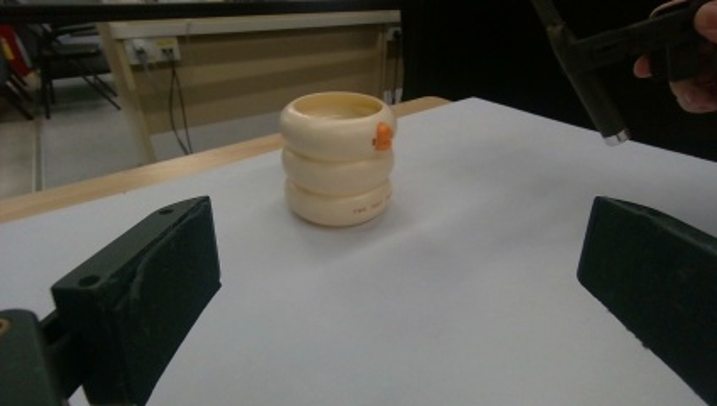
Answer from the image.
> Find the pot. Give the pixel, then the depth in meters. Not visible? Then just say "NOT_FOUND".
(339,156), 0.292 m
